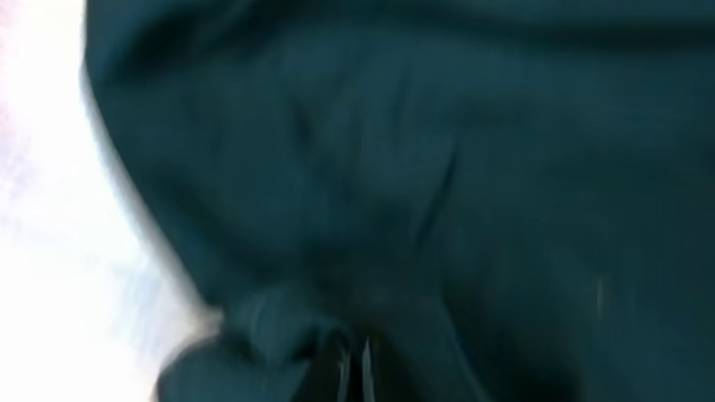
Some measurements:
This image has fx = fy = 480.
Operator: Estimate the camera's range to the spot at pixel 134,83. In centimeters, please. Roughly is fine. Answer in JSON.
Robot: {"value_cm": 22}
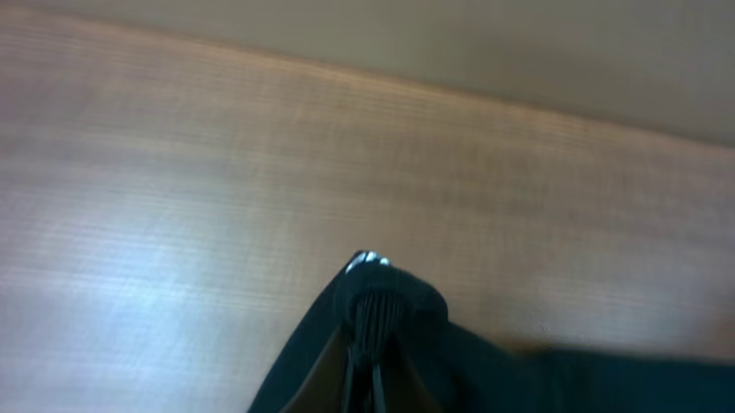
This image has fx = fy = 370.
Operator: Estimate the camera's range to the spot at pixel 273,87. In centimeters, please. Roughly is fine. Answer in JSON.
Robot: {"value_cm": 28}
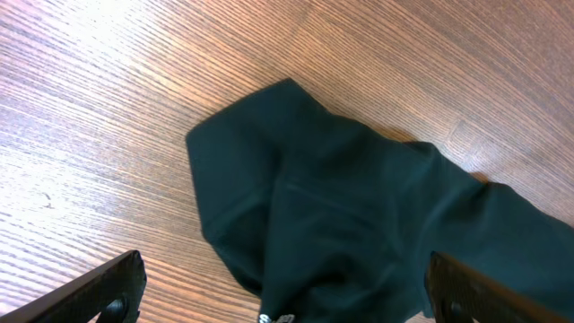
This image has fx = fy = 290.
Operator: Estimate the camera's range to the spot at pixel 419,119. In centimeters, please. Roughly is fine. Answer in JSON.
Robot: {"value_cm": 24}
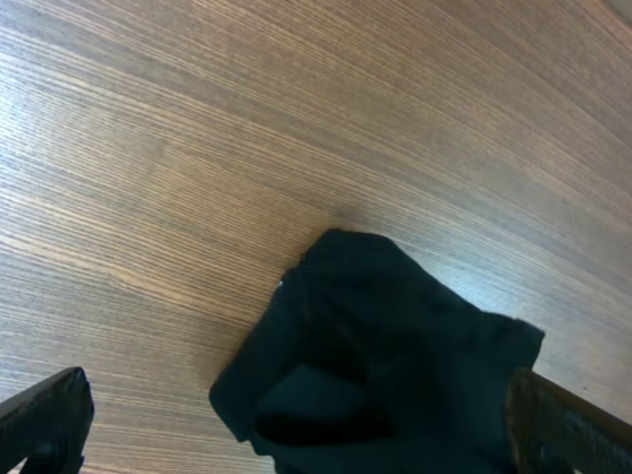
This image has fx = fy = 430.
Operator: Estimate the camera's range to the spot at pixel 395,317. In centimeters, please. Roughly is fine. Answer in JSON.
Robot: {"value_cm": 34}
